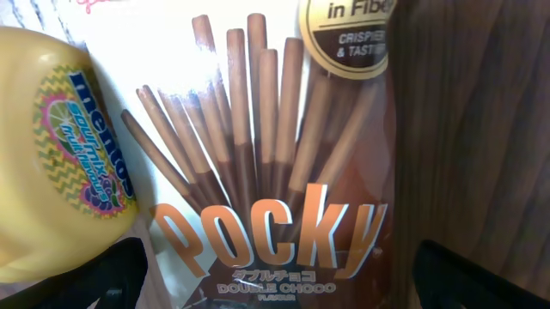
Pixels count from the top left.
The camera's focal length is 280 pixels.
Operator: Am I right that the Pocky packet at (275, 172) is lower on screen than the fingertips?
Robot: no
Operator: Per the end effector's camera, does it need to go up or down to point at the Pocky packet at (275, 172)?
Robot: up
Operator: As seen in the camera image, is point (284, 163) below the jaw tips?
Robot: no
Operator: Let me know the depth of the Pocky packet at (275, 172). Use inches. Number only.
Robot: 2.5
